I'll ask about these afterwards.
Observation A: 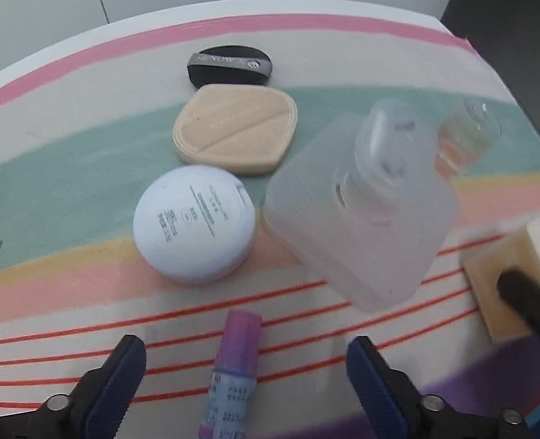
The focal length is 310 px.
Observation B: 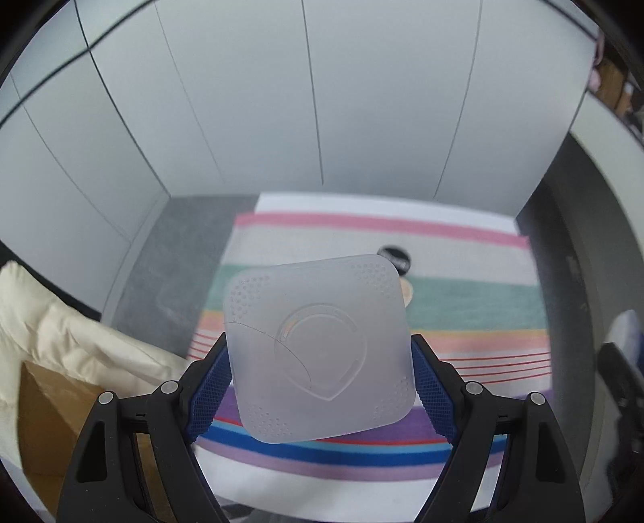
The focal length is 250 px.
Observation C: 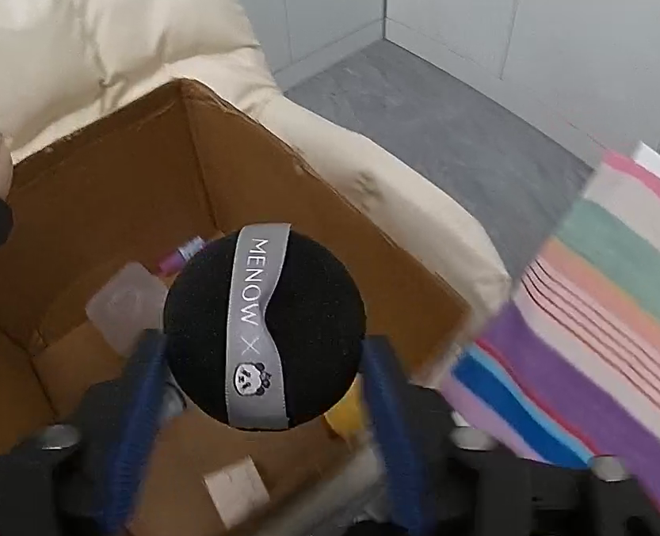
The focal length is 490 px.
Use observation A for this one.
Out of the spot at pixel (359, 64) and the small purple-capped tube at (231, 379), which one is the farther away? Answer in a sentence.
Of the spot at pixel (359, 64) and the small purple-capped tube at (231, 379), the one with the larger depth is the spot at pixel (359, 64).
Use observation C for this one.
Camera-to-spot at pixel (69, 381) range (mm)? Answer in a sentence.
Measured from the camera, the spot at pixel (69, 381) is 435mm away.
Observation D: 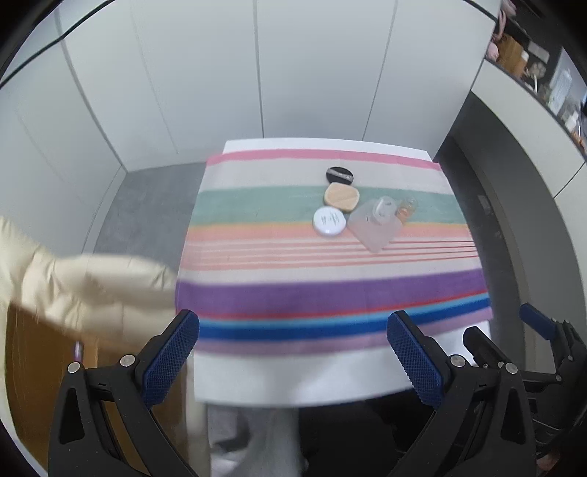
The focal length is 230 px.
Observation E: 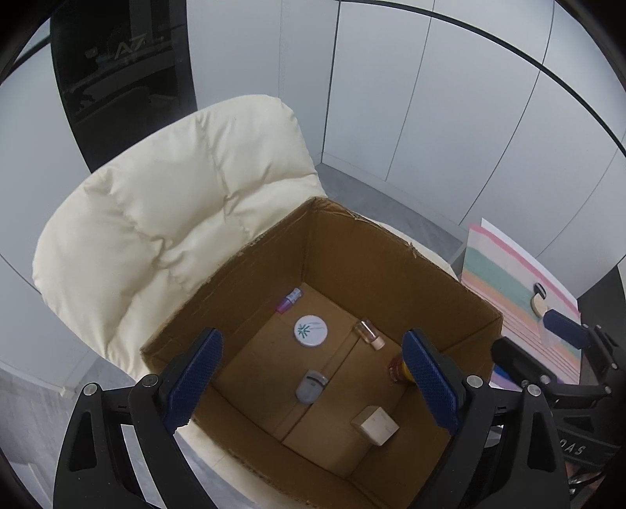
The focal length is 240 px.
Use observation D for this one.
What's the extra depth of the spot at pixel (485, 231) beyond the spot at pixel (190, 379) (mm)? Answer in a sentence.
The distance from the camera to the spot at pixel (485, 231) minus the distance to the spot at pixel (190, 379) comes out to 625mm.
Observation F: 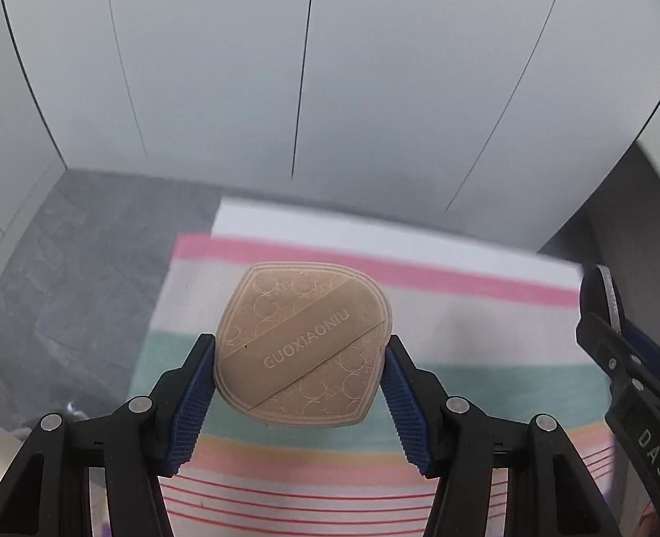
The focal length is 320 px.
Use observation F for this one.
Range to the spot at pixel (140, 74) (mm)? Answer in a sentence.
Judging by eye, the spot at pixel (140, 74) is 604mm from the camera.
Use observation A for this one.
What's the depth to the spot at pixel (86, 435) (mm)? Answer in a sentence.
The depth of the spot at pixel (86, 435) is 52mm.
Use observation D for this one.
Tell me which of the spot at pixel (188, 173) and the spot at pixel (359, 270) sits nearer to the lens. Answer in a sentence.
Depth-wise, of the spot at pixel (188, 173) and the spot at pixel (359, 270), the nearer is the spot at pixel (359, 270).
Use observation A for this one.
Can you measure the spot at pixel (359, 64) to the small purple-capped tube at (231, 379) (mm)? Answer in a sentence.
The distance of the spot at pixel (359, 64) from the small purple-capped tube at (231, 379) is about 221mm.
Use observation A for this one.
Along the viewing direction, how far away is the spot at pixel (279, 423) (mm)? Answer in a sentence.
Relative to the camera, the spot at pixel (279, 423) sits at a depth of 107mm.
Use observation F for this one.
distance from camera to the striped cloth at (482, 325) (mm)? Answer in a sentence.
The striped cloth at (482, 325) appears at a camera distance of 333mm.
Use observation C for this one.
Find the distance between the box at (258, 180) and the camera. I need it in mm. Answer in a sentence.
Looking through the camera, the box at (258, 180) is about 369mm away.
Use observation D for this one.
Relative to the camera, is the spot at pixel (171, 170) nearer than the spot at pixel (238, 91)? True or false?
False
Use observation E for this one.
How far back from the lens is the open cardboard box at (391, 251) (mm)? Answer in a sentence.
The open cardboard box at (391, 251) lies at roughly 280mm from the camera.
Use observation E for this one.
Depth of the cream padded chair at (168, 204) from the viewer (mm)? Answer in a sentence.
Along the camera's viewing axis, the cream padded chair at (168, 204) is 296mm out.
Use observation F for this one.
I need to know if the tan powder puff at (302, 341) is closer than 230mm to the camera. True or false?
True
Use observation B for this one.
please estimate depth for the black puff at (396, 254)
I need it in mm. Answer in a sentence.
The depth of the black puff at (396, 254) is 368mm.
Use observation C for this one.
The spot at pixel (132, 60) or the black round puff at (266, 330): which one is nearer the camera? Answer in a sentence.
The nearer to the camera, of the spot at pixel (132, 60) and the black round puff at (266, 330), is the black round puff at (266, 330).
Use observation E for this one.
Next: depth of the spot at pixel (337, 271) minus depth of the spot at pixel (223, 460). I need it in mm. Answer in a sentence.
Depth-wise, the spot at pixel (337, 271) exceeds the spot at pixel (223, 460) by 177mm.
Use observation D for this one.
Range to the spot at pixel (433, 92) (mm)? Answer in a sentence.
The depth of the spot at pixel (433, 92) is 636mm.
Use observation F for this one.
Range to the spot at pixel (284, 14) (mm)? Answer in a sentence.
The spot at pixel (284, 14) appears at a camera distance of 490mm.
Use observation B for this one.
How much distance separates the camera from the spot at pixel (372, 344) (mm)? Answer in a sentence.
Along the camera's viewing axis, the spot at pixel (372, 344) is 101mm out.
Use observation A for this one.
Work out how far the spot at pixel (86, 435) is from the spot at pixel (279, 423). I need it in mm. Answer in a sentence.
The vector from the spot at pixel (86, 435) to the spot at pixel (279, 423) has a length of 81mm.
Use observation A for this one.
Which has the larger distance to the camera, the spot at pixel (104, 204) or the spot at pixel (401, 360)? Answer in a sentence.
Of the spot at pixel (104, 204) and the spot at pixel (401, 360), the one farther from the camera is the spot at pixel (104, 204).
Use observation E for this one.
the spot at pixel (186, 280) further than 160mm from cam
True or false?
True
